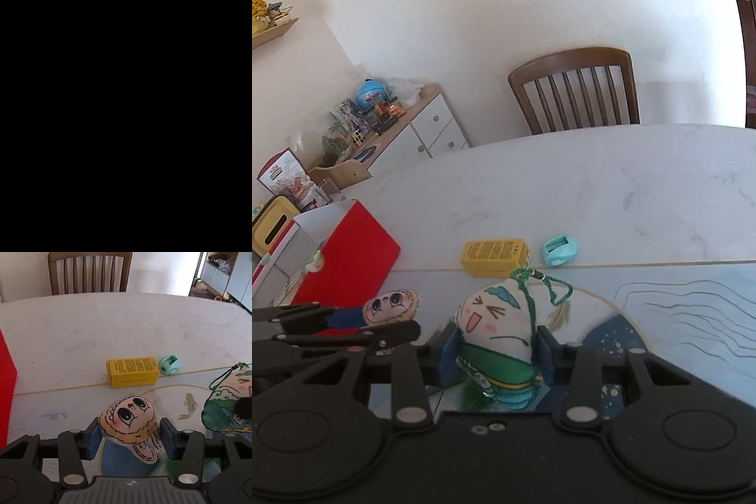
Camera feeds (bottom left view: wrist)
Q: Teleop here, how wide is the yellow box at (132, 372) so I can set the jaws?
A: 41 mm.
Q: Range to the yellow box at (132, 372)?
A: 269 mm.
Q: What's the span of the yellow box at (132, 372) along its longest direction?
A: 72 mm.
